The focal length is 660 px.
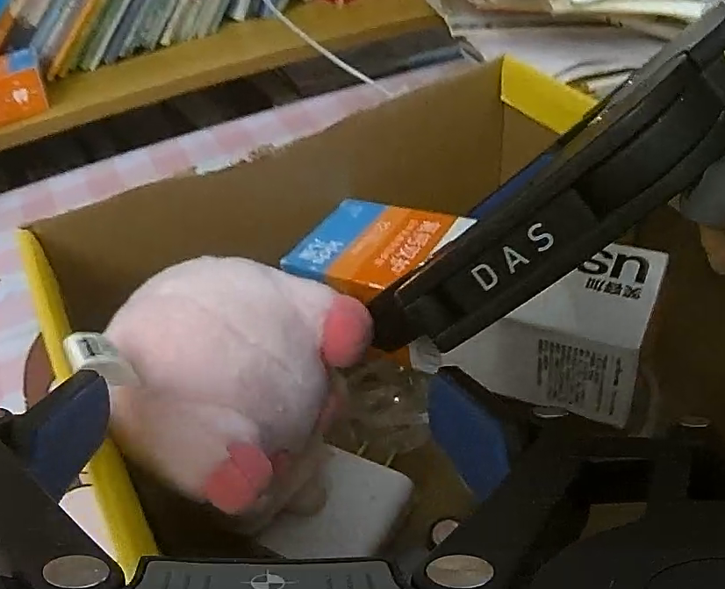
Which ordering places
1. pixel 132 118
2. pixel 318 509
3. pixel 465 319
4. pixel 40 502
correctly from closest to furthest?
pixel 40 502
pixel 465 319
pixel 318 509
pixel 132 118

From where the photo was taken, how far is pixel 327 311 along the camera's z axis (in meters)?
0.20

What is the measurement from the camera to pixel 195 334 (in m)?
0.18

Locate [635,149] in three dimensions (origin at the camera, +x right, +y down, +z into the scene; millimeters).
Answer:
(58, -29, 127)

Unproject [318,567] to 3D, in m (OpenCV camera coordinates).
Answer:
(-0.004, 0.029, 0.065)

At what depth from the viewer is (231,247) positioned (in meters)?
0.28

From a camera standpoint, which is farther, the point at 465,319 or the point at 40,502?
the point at 465,319

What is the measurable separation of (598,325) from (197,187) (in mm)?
160

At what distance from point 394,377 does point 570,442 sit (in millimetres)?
198

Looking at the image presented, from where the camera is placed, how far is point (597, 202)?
136mm

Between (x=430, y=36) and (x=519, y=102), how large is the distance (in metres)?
0.32

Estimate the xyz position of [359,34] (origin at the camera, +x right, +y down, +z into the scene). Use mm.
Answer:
(1, -228, 549)

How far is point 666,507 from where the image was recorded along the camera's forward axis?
0.239 ft

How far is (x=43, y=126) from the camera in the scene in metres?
0.46

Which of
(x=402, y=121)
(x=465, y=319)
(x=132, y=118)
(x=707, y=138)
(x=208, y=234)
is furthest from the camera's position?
(x=132, y=118)

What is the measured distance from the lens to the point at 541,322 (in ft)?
0.70

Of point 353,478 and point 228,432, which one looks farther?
point 353,478

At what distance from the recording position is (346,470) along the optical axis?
25.1cm

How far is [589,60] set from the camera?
1.396 ft

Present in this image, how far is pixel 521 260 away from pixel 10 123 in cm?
45.5

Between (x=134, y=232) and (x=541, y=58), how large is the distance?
0.32 meters

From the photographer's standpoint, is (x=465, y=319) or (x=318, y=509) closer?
(x=465, y=319)

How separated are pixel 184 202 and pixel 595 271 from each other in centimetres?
15.9
